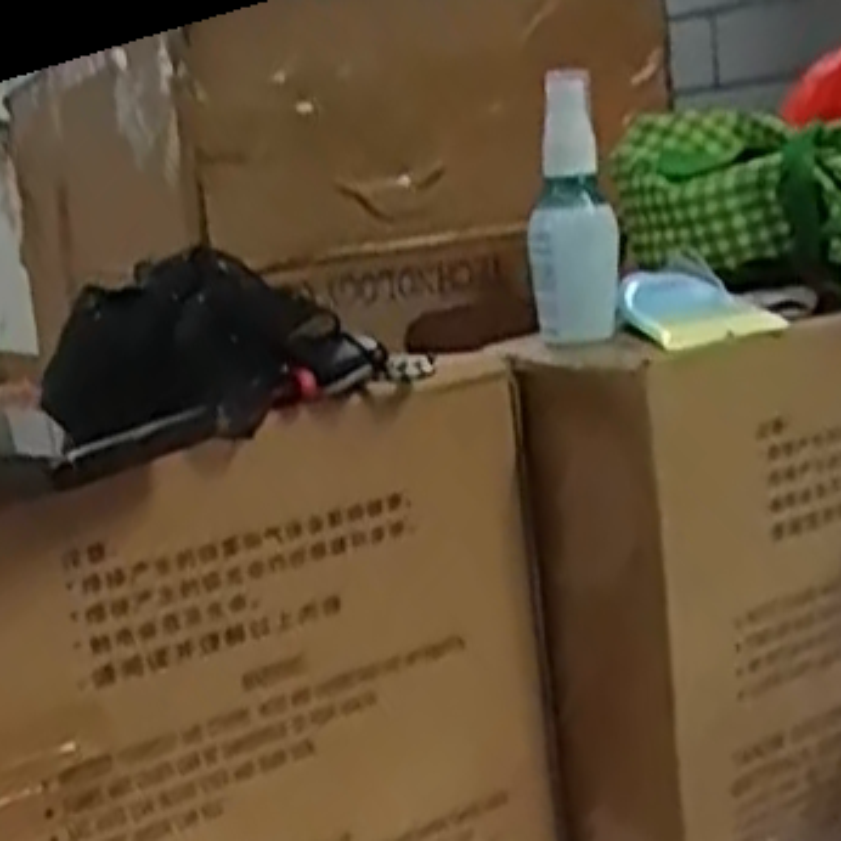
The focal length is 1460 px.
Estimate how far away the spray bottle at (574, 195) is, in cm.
64.3
